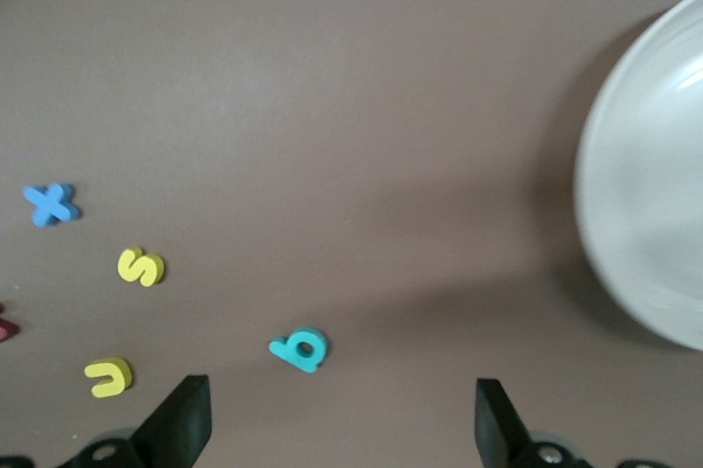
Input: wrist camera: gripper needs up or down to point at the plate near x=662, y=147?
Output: Up
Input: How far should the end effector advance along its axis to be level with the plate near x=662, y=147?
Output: 0.090 m
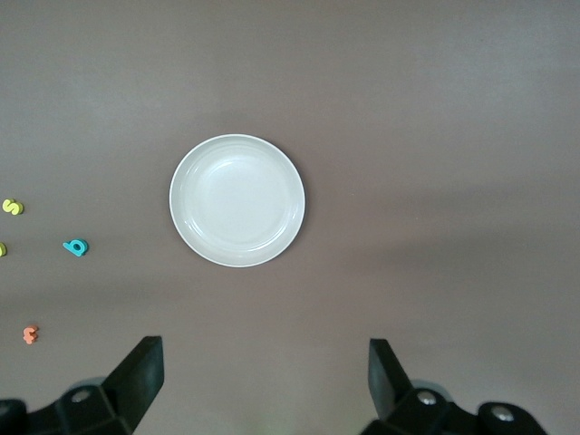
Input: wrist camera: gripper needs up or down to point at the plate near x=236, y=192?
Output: Up
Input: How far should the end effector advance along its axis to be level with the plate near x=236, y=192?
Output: 0.379 m
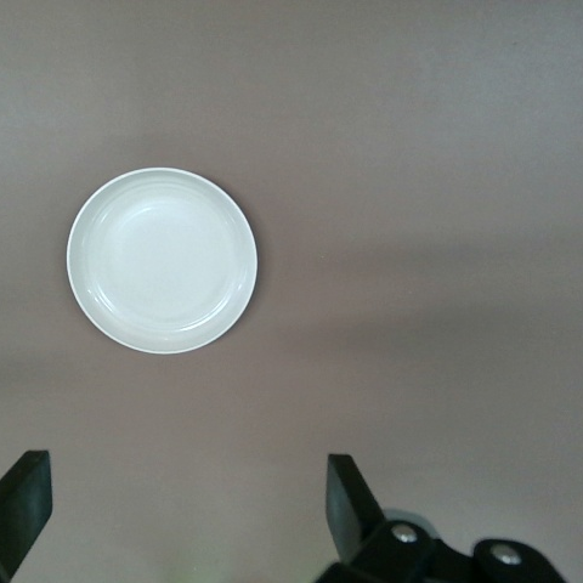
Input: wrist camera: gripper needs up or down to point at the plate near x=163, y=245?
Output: Up
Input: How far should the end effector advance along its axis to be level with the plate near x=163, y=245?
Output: 0.355 m
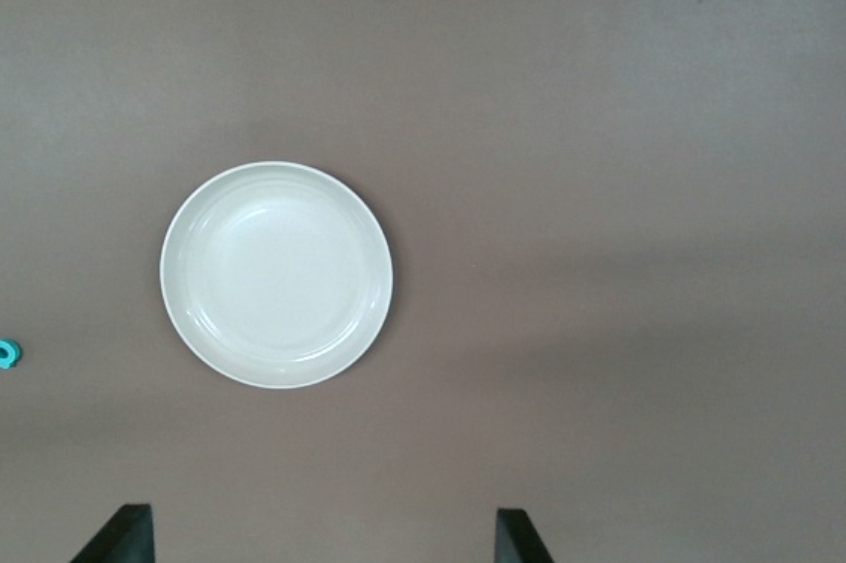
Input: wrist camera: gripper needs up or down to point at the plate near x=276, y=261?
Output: Up
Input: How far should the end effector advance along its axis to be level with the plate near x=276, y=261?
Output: 0.363 m
